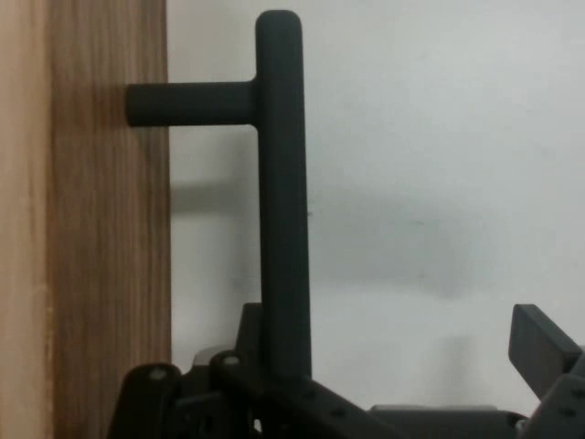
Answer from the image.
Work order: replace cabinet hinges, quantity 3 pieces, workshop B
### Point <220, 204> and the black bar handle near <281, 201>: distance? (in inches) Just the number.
4.5

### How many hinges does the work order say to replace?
The work order says to replace 3 hinges.

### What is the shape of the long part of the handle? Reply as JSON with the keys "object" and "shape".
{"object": "handle bar", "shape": "long straight rod with a rounded end"}

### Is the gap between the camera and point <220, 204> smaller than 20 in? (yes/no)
Yes.

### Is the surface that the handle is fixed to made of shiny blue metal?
No, it looks like brown wood.

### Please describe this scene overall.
A dark bar handle sticks out from a brown wood-grain panel on the left, with a pale, plain surface behind it. Black gripper parts reach in along the bottom edge, with one part overlapping the lower end of the handle. Soft shadows fall across the pale surface.

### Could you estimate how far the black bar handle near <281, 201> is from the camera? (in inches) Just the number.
5.4

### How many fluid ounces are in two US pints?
Two US pints equal 32 US fluid ounces.

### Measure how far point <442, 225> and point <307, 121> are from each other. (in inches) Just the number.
3.0

